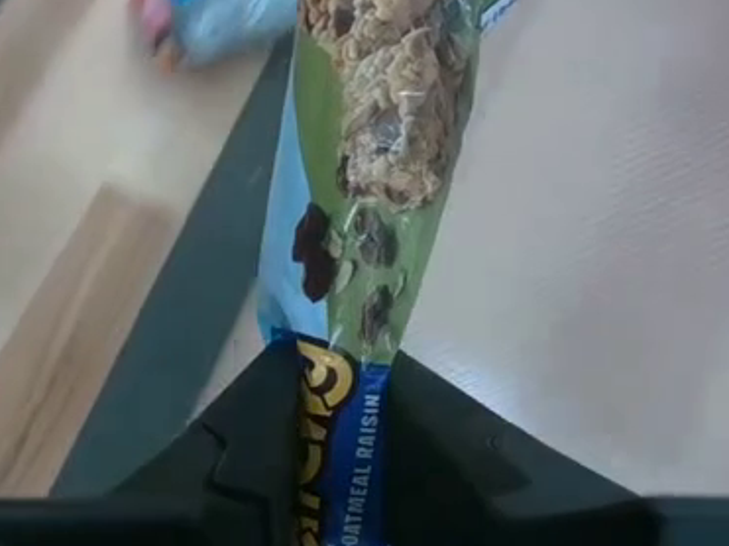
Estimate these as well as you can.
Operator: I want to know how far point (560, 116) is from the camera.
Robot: 211 millimeters
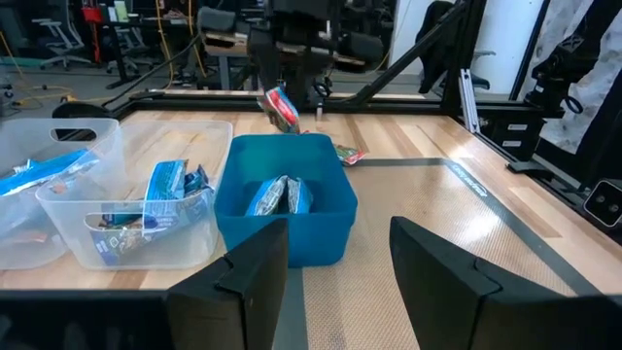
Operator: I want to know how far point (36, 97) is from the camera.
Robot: 3036 millimeters
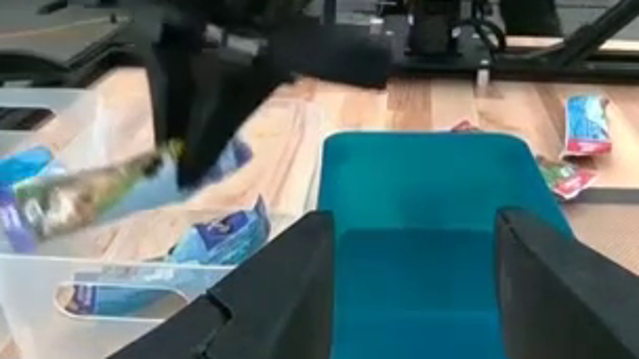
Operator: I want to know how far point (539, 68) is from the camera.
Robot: 731 millimeters
